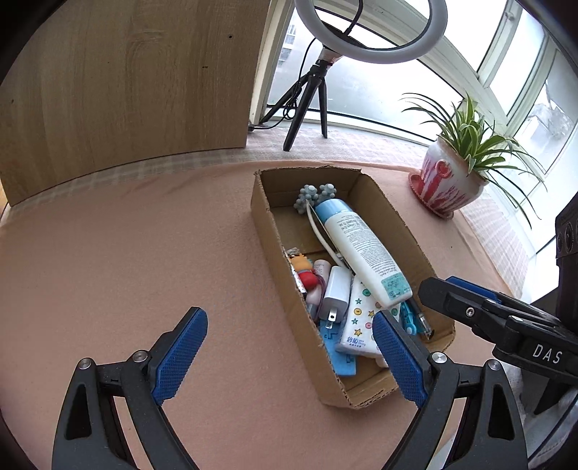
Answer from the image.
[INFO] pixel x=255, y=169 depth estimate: 33.6 centimetres
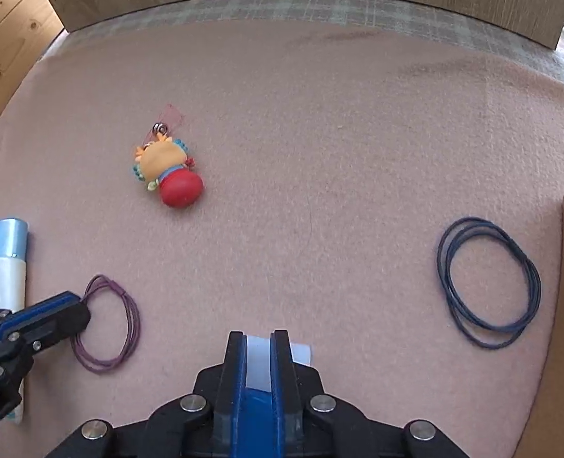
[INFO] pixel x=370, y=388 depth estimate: 12.1 centimetres
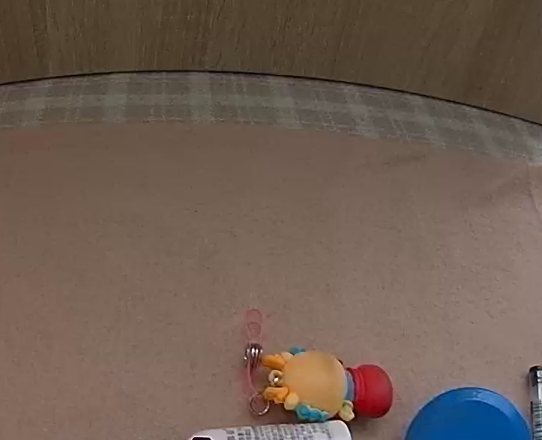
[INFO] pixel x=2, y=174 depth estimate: 20.5 centimetres
